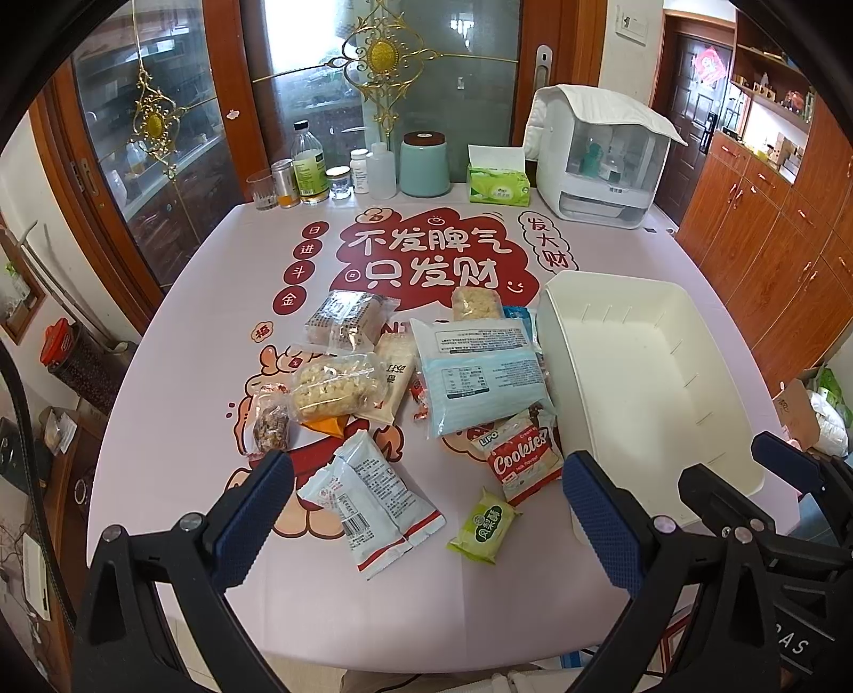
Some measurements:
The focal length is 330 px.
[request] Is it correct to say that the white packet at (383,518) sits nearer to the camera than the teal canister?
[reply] yes
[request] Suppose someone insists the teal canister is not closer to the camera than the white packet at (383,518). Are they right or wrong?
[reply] right
